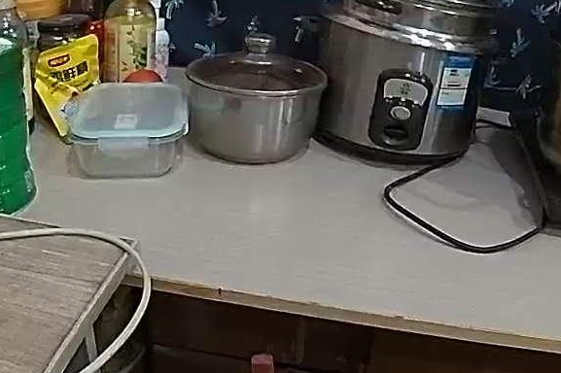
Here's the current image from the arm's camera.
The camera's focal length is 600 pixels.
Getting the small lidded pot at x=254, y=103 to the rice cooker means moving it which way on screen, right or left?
Right

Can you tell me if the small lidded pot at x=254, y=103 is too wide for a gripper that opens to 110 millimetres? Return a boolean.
True

